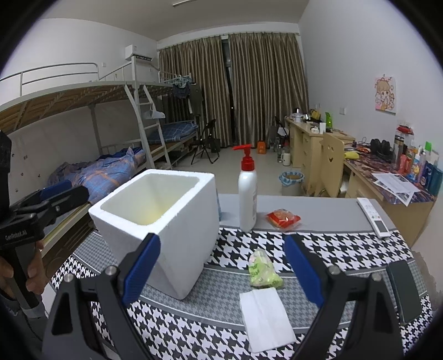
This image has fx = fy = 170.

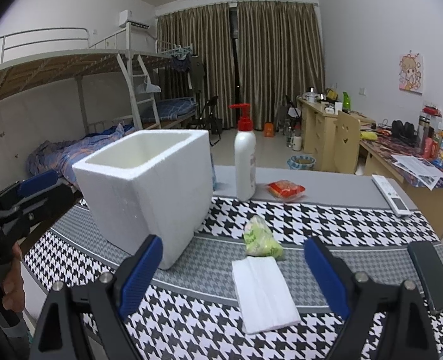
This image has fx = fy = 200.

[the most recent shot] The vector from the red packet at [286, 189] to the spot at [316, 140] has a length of 175 cm.
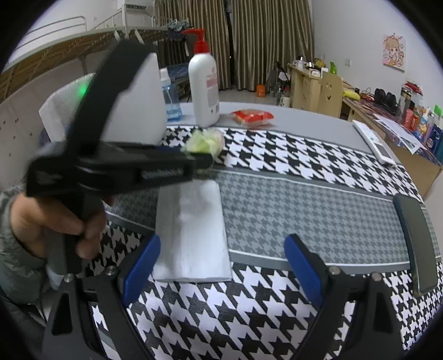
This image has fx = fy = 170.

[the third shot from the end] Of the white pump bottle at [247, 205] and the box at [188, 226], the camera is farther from the white pump bottle.
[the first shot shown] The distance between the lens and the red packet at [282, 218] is 39 cm.
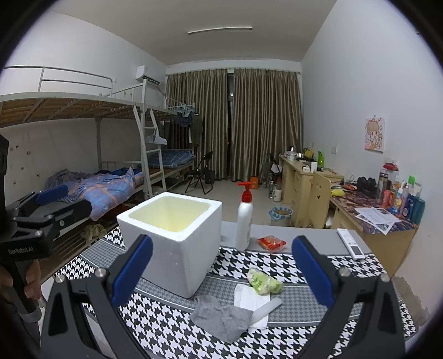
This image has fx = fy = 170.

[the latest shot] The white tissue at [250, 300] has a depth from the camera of 29 cm.
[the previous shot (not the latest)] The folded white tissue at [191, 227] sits 15 cm from the camera.
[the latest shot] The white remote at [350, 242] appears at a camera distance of 43 cm.
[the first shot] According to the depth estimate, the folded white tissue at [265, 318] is 19 cm from the camera.
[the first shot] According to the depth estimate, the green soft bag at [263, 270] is 26 cm from the camera.
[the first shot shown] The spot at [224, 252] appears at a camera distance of 34 cm.
